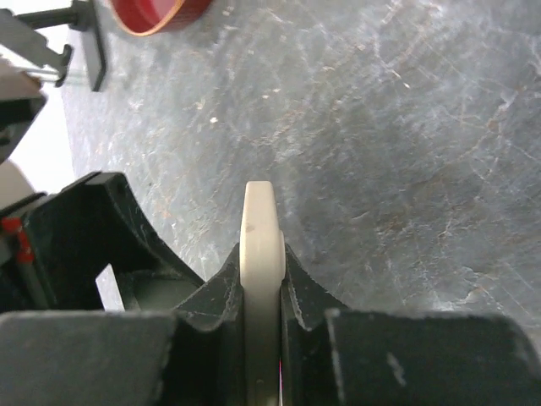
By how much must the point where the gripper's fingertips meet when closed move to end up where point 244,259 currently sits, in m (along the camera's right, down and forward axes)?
(-0.005, -0.004, -0.051)

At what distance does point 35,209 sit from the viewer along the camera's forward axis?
134 millimetres

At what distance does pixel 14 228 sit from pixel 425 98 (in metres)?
0.17

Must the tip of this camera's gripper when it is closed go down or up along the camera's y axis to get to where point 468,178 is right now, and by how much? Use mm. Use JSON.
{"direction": "up", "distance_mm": 30}

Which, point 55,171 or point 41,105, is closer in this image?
point 41,105

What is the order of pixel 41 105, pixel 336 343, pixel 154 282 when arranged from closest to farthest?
pixel 336 343 < pixel 41 105 < pixel 154 282

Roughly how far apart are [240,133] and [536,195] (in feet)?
0.56

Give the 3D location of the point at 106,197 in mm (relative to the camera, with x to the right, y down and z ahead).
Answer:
(-82, -3, 166)

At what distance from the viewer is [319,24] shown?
0.555ft

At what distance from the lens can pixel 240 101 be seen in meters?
0.23

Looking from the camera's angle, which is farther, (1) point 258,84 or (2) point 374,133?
(1) point 258,84

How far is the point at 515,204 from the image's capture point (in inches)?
4.46

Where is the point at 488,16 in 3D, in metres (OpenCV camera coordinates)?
(0.076, -0.065, 0.113)

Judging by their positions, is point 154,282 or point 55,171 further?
point 55,171

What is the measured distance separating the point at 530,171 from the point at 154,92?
1.065 feet

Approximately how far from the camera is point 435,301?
0.453 ft

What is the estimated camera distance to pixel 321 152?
177mm

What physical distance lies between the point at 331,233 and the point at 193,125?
0.17 metres

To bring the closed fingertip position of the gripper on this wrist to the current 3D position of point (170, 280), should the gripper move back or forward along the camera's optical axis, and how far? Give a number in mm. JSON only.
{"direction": "forward", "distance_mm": 32}

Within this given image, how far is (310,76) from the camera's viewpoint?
177 mm

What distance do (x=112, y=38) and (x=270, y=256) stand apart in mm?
448

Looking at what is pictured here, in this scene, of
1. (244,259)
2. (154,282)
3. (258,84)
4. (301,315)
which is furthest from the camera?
(258,84)

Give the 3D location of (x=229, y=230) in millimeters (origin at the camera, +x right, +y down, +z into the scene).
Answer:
(-31, 21, 256)

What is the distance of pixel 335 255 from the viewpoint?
0.583 feet

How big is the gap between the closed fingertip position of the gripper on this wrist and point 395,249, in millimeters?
59

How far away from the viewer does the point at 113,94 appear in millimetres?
443
